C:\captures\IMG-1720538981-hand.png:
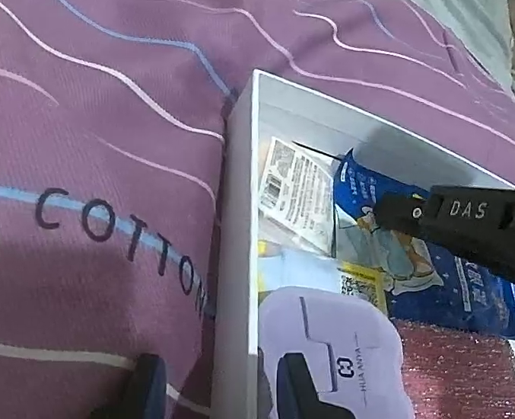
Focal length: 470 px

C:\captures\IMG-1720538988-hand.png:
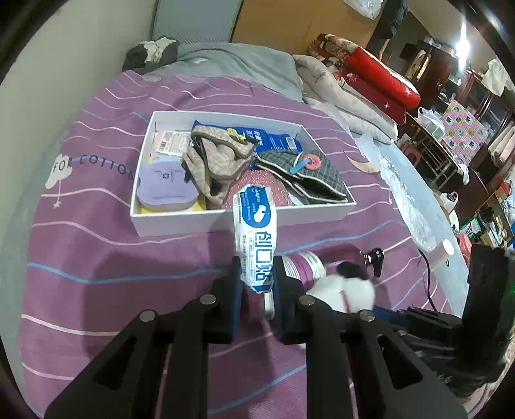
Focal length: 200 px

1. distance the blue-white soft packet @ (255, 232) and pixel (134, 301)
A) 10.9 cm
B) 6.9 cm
A
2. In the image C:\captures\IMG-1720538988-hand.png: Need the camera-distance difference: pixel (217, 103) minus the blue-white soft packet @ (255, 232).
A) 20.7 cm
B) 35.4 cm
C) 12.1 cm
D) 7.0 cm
A
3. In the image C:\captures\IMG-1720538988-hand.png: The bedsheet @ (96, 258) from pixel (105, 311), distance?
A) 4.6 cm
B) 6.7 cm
A
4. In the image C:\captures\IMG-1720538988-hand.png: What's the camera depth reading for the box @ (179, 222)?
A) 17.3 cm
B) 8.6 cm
A
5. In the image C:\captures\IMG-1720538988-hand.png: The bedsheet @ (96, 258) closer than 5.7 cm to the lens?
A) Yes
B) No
B
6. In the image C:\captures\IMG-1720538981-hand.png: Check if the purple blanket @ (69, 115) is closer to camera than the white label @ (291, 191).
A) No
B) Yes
B
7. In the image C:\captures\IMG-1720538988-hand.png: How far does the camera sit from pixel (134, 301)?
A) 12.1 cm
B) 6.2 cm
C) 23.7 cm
A
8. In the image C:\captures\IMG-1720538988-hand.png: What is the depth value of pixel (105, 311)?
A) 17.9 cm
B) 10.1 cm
B
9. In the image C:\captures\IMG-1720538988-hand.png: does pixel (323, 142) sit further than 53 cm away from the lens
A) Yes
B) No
B
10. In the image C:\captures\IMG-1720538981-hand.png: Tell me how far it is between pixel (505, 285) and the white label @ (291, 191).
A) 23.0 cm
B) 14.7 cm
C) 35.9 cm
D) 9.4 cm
B
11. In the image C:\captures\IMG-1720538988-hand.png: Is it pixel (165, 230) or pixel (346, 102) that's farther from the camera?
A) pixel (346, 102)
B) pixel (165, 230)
A
